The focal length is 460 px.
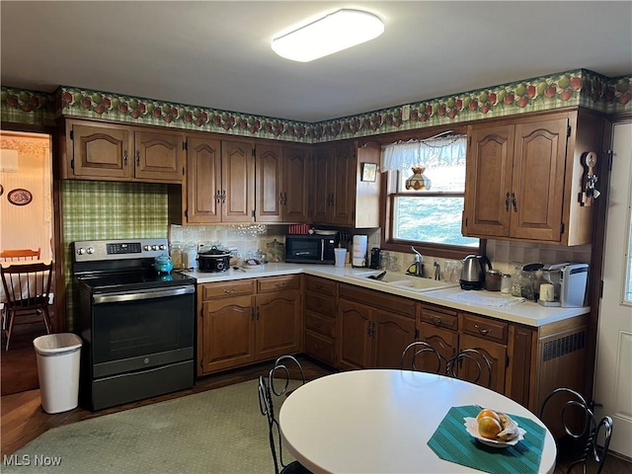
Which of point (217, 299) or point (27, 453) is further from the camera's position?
point (217, 299)

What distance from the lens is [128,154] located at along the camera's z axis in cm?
359

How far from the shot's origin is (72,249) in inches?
144

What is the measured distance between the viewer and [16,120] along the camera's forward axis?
11.2 ft

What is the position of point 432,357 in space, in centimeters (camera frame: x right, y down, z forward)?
(79, 82, 312)

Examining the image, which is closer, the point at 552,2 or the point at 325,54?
the point at 552,2

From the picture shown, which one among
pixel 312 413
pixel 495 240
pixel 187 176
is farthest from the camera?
pixel 187 176

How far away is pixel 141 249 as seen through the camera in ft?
13.0

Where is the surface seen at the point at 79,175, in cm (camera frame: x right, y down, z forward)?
(-176, -46, 340)

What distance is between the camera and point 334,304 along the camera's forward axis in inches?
155

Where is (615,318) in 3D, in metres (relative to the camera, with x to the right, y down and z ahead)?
(1.84, 0.50, 2.81)

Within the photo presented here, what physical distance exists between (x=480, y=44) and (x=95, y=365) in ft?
10.4

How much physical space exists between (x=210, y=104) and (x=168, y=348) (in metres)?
2.00

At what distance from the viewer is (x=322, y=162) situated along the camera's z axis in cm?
452

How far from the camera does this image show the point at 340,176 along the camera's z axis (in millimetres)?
4285

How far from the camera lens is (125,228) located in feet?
12.9

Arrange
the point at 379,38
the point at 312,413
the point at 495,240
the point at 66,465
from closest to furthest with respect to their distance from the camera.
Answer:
the point at 312,413 < the point at 379,38 < the point at 66,465 < the point at 495,240

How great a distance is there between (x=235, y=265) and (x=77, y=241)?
1.38 m

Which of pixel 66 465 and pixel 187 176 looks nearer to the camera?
pixel 66 465

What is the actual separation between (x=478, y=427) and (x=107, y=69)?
110 inches

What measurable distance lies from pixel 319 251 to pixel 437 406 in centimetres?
275

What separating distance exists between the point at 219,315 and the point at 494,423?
2665mm

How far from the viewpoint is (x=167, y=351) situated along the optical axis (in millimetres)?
3527
